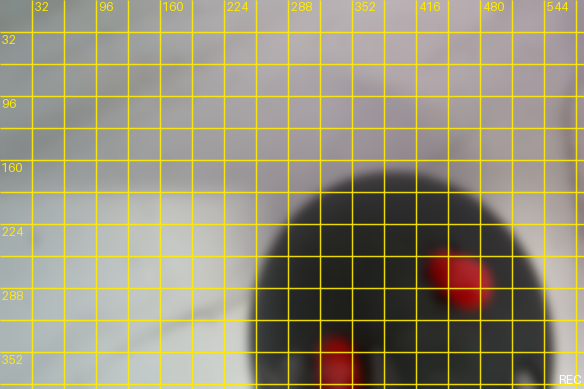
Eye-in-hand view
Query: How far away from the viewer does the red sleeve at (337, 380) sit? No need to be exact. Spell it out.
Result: Eighty-eight millimetres
